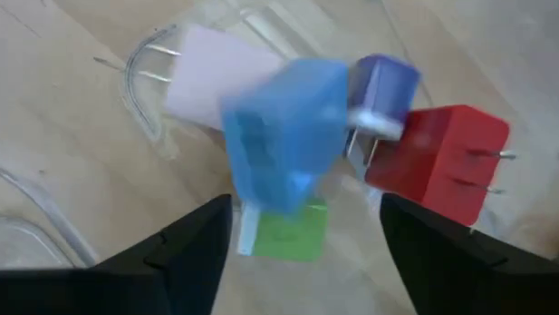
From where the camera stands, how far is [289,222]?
0.13m

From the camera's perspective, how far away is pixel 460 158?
0.379 ft

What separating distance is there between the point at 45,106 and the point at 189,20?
0.08 meters

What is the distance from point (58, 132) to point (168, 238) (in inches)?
4.73

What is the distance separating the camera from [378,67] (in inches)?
5.26

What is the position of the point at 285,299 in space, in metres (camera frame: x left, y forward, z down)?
(-0.004, 0.173, 0.083)

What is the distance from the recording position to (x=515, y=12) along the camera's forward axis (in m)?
0.17

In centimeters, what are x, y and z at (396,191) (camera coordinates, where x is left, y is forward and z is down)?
(-5.3, 13.4, 1.6)

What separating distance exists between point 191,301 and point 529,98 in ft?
0.73

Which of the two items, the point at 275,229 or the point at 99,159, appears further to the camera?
the point at 99,159

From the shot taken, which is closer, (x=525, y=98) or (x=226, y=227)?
(x=226, y=227)

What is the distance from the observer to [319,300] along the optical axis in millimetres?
176

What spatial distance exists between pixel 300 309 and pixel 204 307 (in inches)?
4.40

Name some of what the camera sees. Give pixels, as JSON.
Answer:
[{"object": "light blue blocky charger", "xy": [285, 135]}]

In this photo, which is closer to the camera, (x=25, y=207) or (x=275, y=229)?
(x=275, y=229)

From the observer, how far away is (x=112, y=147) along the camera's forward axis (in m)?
0.15

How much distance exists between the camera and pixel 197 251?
0.07 meters

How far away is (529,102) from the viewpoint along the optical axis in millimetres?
182
